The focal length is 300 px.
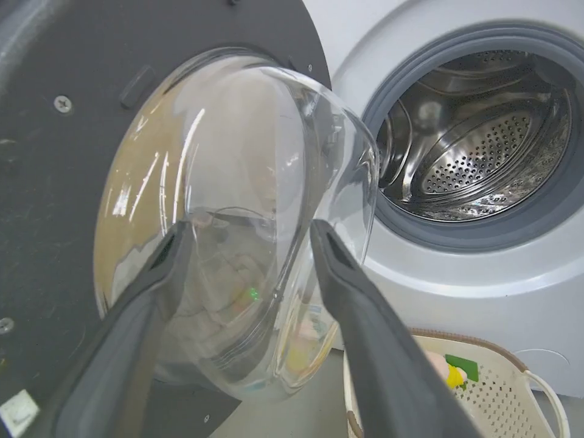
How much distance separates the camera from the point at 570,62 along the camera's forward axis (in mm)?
383

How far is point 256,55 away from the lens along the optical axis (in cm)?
24.9

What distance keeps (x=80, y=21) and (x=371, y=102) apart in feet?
1.341

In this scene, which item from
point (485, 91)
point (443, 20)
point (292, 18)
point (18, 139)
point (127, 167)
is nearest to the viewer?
point (18, 139)

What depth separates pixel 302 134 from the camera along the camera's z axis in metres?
0.219

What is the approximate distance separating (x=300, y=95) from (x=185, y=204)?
11.9cm

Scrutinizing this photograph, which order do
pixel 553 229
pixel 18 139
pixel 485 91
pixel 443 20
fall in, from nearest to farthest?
pixel 18 139, pixel 443 20, pixel 553 229, pixel 485 91

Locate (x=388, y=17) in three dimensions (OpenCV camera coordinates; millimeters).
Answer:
(128, -268, 398)

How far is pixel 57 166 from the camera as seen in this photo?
135 millimetres

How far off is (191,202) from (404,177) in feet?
2.660

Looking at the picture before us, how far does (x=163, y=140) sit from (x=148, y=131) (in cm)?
1.0

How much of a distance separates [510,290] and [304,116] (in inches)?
20.43

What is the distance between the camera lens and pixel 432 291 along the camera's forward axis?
572 mm

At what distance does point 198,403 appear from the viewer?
284 millimetres

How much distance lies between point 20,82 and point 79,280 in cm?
10.5

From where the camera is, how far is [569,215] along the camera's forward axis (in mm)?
475

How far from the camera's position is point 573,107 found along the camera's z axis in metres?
0.422

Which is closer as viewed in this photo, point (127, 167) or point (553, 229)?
point (127, 167)

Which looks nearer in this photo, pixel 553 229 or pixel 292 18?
pixel 292 18

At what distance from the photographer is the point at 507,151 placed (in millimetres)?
755

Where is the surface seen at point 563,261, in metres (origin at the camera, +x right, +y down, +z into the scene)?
(0.433, 0.068, 0.506)

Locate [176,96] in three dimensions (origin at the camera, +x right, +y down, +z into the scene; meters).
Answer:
(-0.073, -0.078, 0.180)
